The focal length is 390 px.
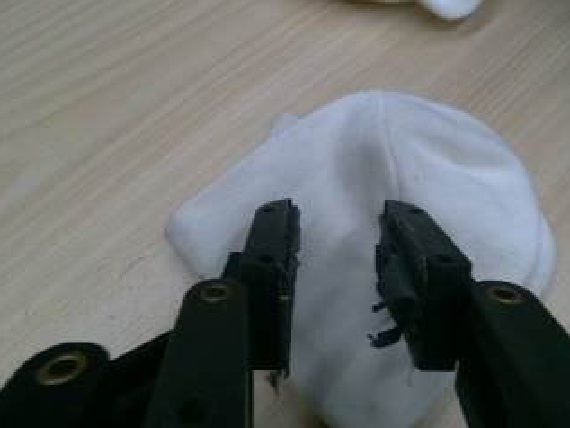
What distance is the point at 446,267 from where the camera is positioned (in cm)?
6.7

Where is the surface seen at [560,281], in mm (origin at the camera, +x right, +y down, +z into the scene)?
(81, 20, 109)

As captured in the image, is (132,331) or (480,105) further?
(480,105)

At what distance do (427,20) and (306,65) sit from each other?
58 millimetres

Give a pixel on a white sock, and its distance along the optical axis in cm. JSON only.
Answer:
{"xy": [392, 178], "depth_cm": 9.0}

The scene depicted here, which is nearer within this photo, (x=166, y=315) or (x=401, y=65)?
(x=166, y=315)

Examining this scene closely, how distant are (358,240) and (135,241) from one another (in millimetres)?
71

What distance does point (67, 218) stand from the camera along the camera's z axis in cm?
12.8

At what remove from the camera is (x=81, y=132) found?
0.14 m

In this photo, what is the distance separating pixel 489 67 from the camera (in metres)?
0.15

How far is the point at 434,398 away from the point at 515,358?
4.2cm

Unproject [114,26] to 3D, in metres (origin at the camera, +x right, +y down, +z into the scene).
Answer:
(-0.073, -0.081, 0.169)

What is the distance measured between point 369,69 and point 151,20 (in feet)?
0.32

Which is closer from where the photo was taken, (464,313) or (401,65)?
(464,313)

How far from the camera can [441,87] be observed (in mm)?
145

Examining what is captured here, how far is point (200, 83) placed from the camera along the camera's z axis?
0.15 meters

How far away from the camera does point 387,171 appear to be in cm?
9.1

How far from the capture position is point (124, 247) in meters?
0.12
